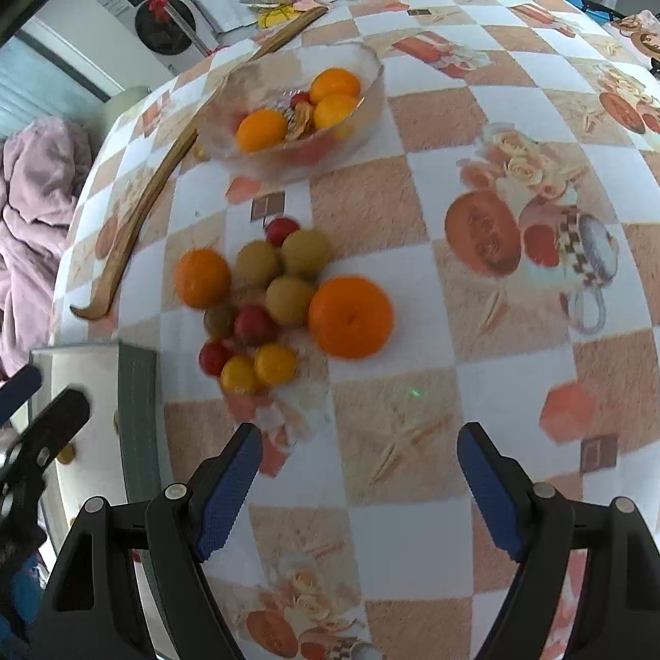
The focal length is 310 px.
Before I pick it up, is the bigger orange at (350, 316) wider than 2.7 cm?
yes
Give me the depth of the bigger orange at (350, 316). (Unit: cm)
13.1 cm
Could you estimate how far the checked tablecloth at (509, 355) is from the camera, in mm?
141 mm
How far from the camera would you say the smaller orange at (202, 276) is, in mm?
157 mm
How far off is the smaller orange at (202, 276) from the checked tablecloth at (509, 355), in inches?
6.6 in
